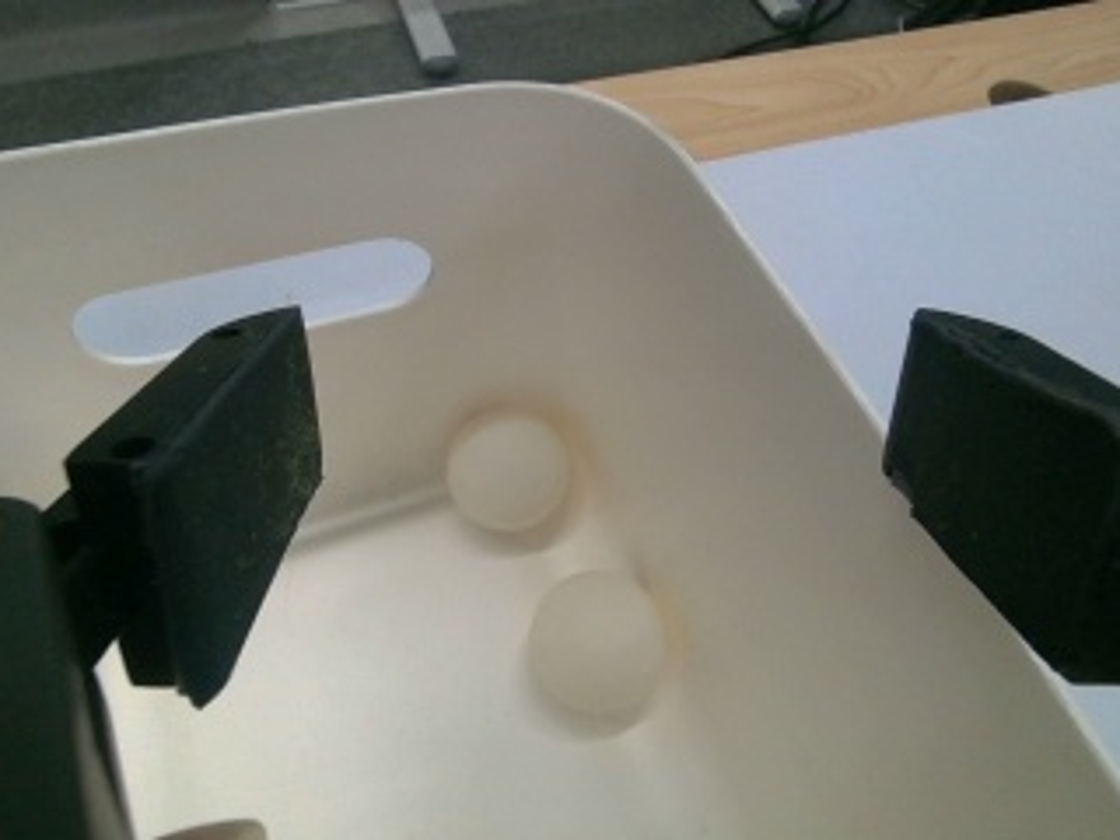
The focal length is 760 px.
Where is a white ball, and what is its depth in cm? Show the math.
Pixel: (596, 645)
Endpoints: (596, 572), (596, 712)
Size in pixels = 712 − 572 = 140 px
Actual size ≈ 4.2 cm
Depth = focal length × actual size ÷ size in pixels = 760 × 4.2 ÷ 140 = 22.8 cm
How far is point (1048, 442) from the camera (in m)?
0.079
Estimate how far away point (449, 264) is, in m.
0.195
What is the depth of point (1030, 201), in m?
0.388
